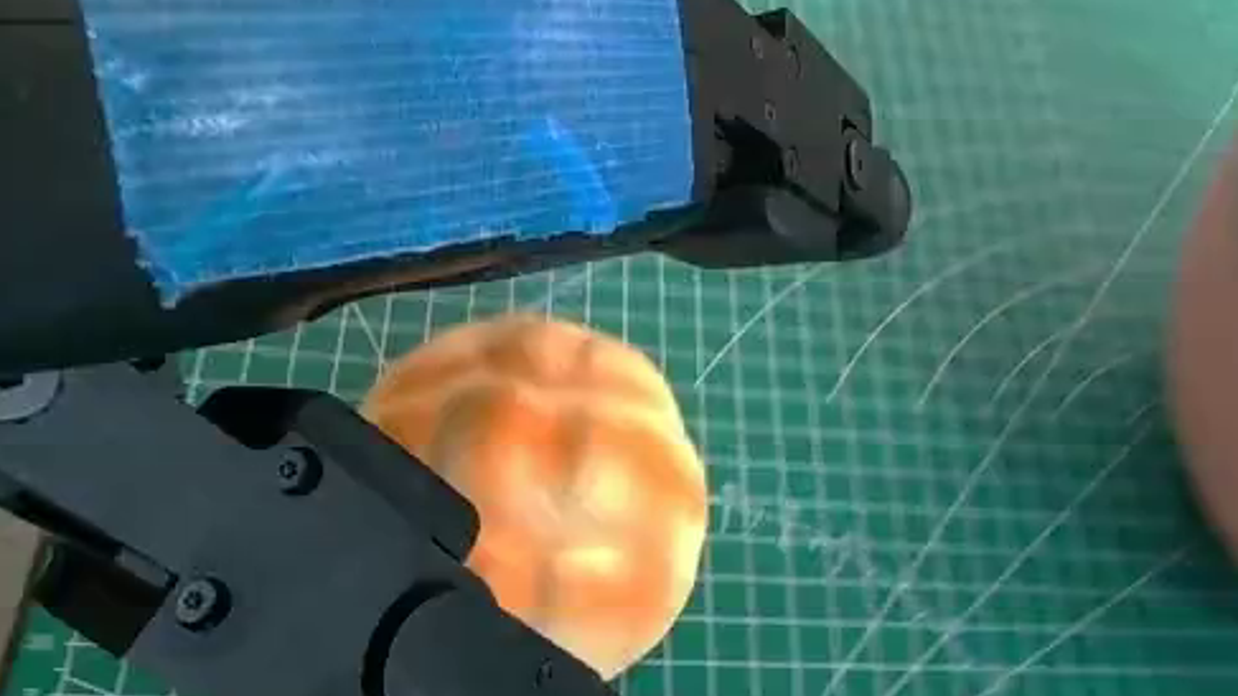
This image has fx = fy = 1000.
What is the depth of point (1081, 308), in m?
0.289
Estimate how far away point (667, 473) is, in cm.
18.4
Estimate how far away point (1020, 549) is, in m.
0.245
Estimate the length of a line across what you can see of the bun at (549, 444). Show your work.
True span ≈ 7.2 cm
Edge pixels: (465, 324), (672, 622)
Span in pixels = sqrt((672 - 465)^2 + (622 - 324)^2) = 363 px
